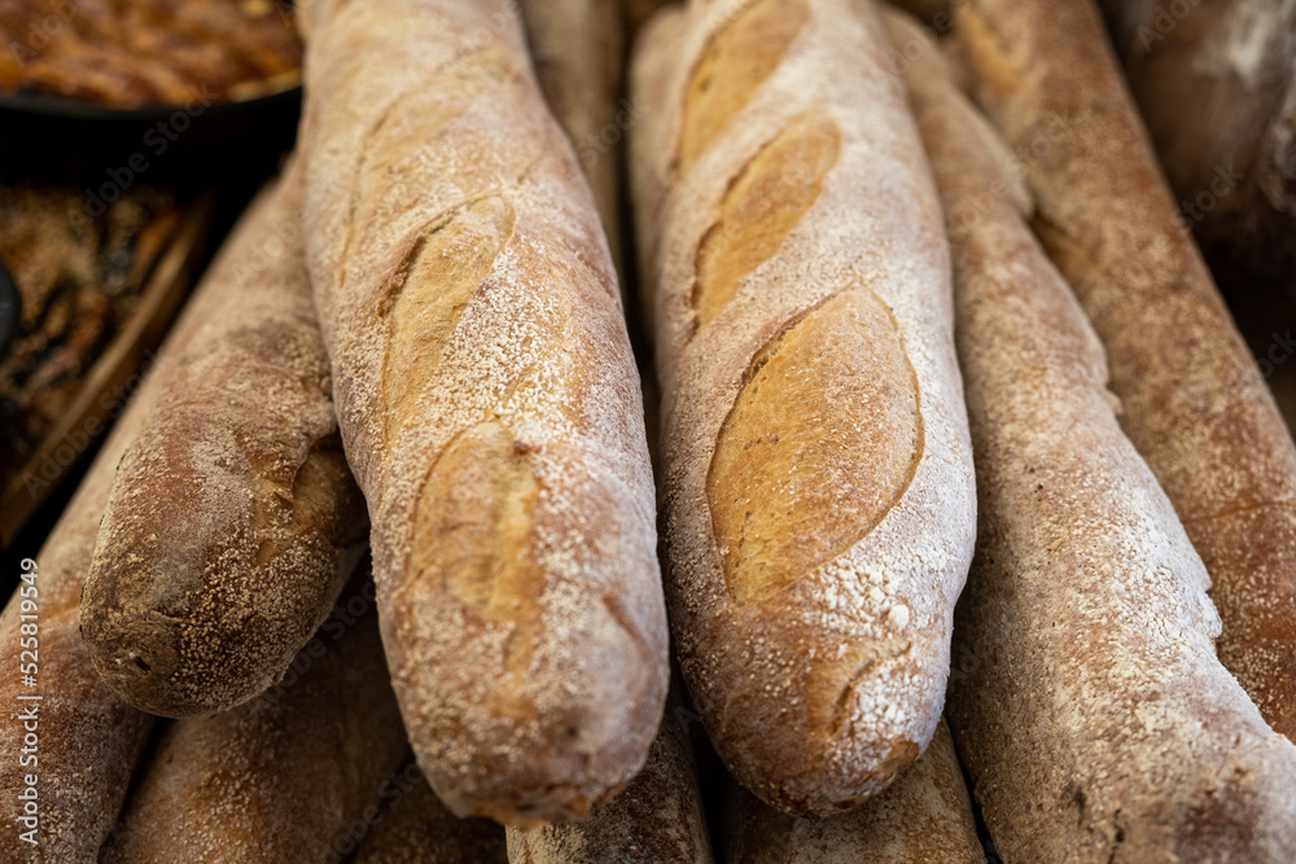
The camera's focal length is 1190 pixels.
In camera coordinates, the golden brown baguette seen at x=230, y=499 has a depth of 32 cm.
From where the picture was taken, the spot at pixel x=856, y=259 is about 37 cm away.
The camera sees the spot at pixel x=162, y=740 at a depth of 36 cm.
